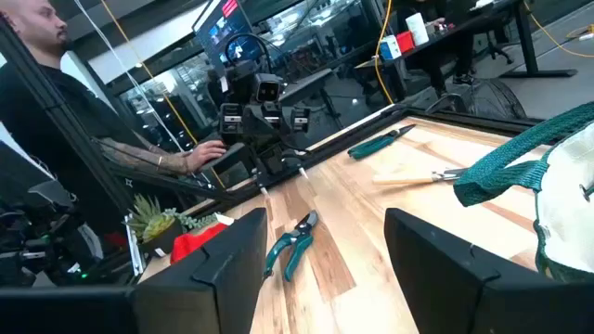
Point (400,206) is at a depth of 1.5 ft.
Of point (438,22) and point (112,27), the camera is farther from point (112,27).
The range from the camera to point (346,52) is 12.9 ft.
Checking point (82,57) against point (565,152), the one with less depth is point (565,152).
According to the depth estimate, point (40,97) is 2.1 ft from the camera.
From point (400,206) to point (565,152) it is 1.0 ft.
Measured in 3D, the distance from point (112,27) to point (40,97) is 11.6 ft.
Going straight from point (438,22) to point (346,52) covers 5.3 ft.
